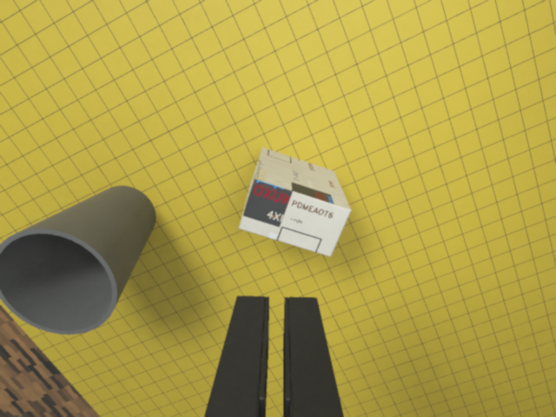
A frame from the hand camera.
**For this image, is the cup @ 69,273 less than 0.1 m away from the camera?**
no

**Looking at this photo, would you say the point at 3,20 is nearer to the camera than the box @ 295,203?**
no

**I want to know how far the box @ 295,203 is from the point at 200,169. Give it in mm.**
115 mm

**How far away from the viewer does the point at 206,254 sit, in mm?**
337 mm

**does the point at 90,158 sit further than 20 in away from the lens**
no

